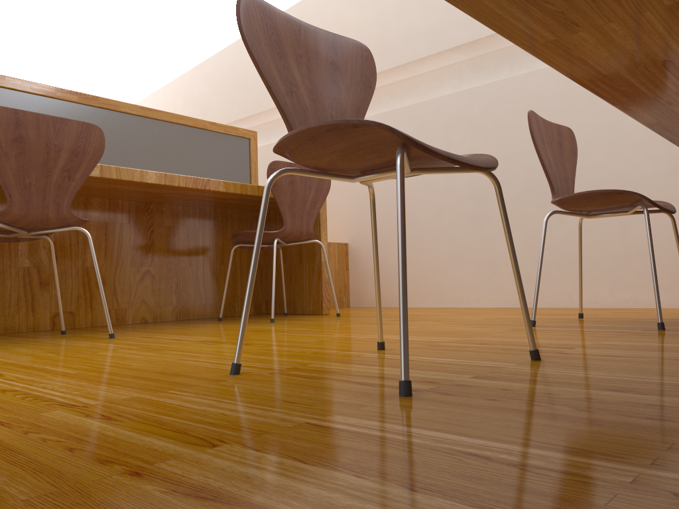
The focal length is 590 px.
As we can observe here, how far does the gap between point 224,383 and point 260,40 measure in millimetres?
616

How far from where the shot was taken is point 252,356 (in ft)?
4.18

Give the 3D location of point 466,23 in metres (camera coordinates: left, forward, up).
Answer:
(-0.71, 3.27, 1.28)

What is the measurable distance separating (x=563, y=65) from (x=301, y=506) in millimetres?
1024

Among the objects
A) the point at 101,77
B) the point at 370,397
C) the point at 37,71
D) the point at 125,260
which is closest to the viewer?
the point at 370,397

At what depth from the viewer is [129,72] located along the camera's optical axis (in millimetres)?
6025

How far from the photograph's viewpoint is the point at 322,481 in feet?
1.47

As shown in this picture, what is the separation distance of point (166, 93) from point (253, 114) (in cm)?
128

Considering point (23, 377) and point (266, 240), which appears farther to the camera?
point (266, 240)

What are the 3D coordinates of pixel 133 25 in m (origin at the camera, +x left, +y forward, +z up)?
(2.10, 5.99, 2.33)

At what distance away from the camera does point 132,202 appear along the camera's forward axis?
267 cm

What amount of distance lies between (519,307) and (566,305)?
0.24m

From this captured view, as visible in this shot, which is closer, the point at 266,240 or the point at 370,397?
the point at 370,397

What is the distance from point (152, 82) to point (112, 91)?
2.65 ft

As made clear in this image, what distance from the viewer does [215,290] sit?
117 inches

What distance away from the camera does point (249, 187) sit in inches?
103

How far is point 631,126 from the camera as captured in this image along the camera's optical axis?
2.69 meters

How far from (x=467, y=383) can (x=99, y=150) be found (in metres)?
1.51

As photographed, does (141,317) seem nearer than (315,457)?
No

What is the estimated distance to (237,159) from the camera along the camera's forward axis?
3.20 metres

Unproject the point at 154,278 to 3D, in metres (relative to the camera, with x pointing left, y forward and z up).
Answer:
(0.86, 2.73, -0.11)

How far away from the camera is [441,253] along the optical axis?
335cm

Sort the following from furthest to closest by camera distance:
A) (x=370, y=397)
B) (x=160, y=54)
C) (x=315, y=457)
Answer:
(x=160, y=54) → (x=370, y=397) → (x=315, y=457)
